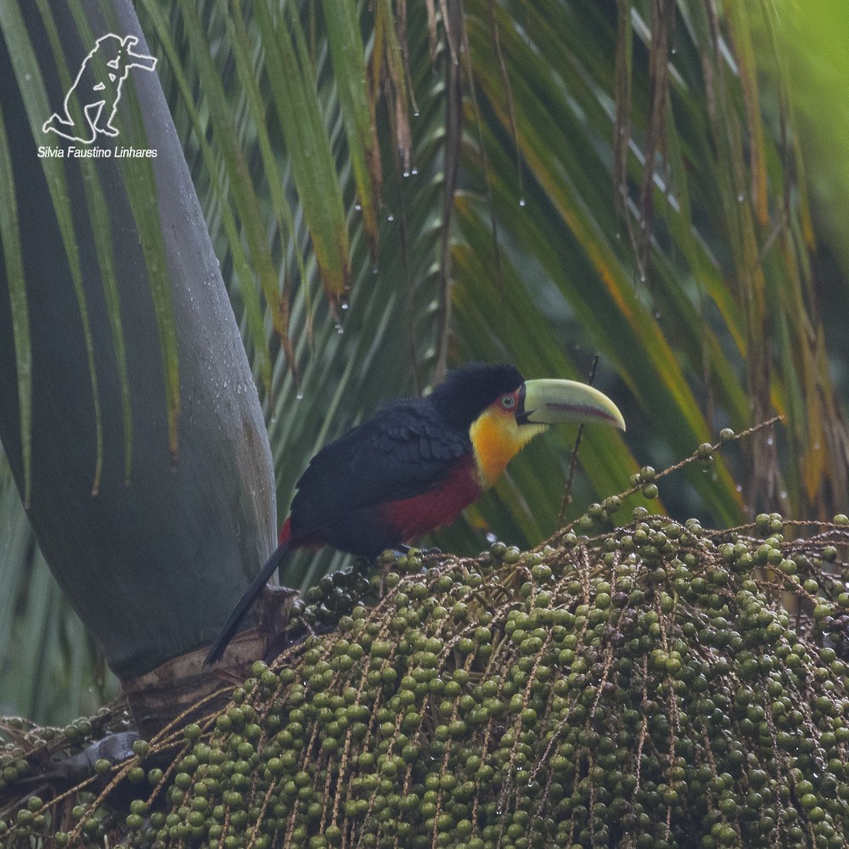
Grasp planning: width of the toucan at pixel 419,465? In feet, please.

0.4ft

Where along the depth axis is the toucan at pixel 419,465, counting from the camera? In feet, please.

5.0ft

